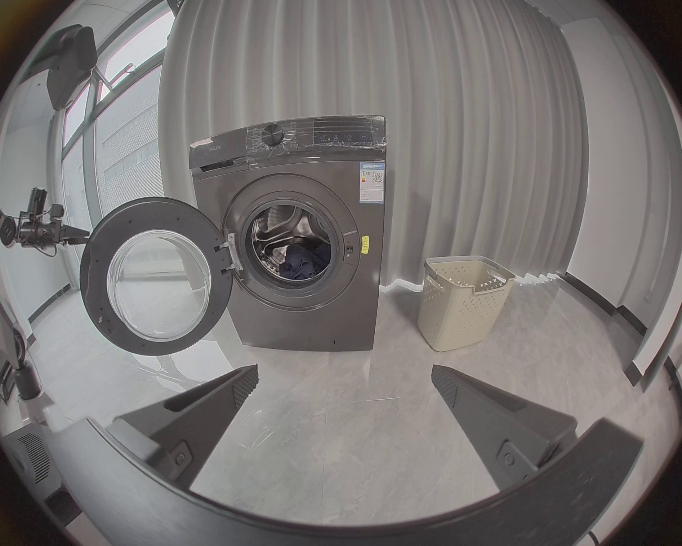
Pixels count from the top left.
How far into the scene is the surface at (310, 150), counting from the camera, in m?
~0.42m

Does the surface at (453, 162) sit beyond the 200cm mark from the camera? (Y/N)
N

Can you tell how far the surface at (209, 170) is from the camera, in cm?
~44cm

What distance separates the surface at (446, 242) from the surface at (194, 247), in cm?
~127cm

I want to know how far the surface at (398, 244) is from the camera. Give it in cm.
~114cm

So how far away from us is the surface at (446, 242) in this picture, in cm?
~110cm

